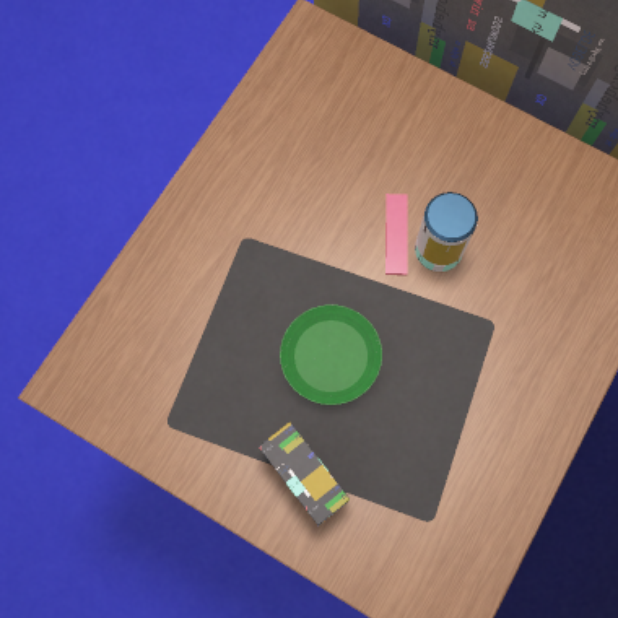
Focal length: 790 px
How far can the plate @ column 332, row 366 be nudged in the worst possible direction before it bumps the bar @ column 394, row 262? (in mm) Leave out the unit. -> 70
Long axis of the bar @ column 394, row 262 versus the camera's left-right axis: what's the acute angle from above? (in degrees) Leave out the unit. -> 88
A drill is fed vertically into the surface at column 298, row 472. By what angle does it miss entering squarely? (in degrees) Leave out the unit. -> 0
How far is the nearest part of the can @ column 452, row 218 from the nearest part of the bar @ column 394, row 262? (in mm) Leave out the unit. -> 10
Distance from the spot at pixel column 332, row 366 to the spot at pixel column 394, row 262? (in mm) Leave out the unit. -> 166
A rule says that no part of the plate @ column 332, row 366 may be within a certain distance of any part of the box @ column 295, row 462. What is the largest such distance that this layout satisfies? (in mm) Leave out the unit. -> 41
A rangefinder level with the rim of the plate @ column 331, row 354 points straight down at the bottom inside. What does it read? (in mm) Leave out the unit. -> 11
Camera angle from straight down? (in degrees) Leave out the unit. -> 16
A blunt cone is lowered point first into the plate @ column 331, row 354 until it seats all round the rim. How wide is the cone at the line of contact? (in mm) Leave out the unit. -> 131
